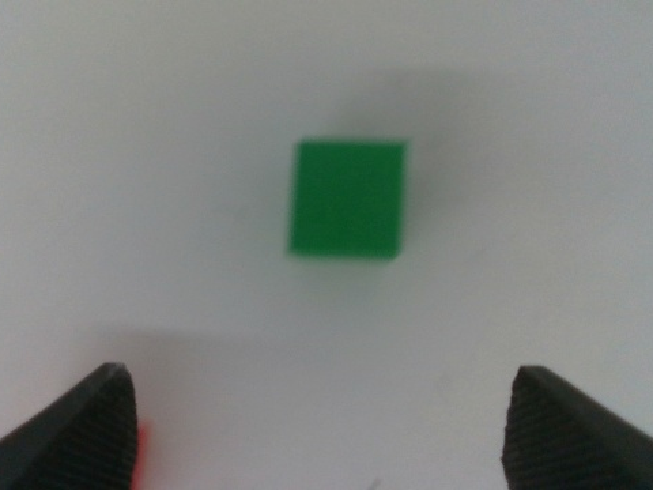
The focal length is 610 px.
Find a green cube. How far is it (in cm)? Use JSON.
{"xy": [346, 225], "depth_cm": 26.8}
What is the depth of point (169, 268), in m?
0.329
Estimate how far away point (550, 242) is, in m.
0.310
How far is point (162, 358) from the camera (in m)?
0.324
